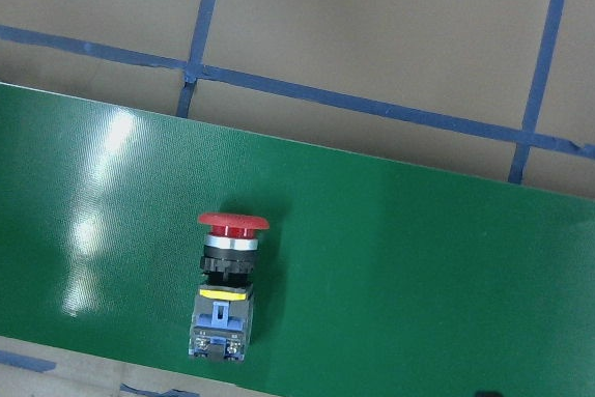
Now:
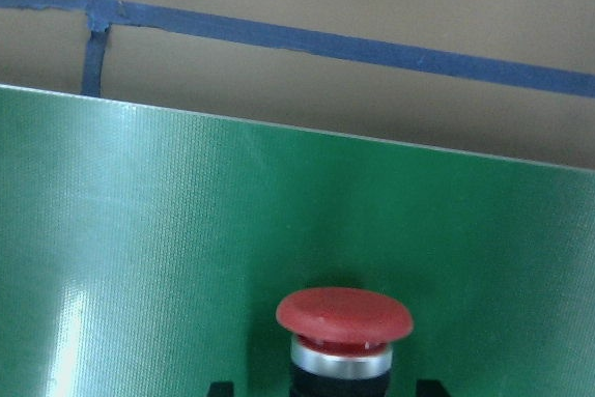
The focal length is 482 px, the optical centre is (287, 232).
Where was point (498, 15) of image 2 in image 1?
[435, 85]
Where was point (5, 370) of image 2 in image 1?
[133, 272]
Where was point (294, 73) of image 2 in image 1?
[308, 114]
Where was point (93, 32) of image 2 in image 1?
[186, 83]
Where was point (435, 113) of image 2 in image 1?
[395, 143]
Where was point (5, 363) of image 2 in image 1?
[134, 267]
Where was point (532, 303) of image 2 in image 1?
[435, 248]
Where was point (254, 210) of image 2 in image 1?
[282, 187]
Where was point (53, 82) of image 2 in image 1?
[158, 111]
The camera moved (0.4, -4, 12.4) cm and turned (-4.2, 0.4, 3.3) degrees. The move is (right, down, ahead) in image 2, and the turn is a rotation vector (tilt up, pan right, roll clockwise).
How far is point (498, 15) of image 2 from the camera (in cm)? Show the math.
Match in image 1: (435, 85)
Lens distortion: small
With the camera's turn undone = (435, 85) rotated by (4.2, -0.4, -3.3) degrees = (425, 37)
Disparity in x = 425 - 498 = -73 px
Pixels from centre = 425 - 287 = 138 px
Depth = (focal length * move right - pixels from centre * move ahead) / disparity = (482 * 0.4 - 138 * 12.4) / (-73) = (192.8 - 1711.2) / (-73) = -1518.4 / (-73) = 20.8 cm
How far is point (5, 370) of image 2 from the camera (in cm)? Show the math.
Match in image 1: (133, 272)
Lens distortion: small
With the camera's turn undone = (133, 272) rotated by (4.2, -0.4, -3.3) degrees = (131, 246)
Disparity in x = 131 - 5 = 126 px
Pixels from centre = 131 - 287 = -156 px
Depth = (focal length * move right - pixels from centre * move ahead) / disparity = (482 * 0.4 - (-156) * 12.4) / 126 = (192.8 - (-1934.4)) / 126 = 2127.2 / 126 = 16.9 cm
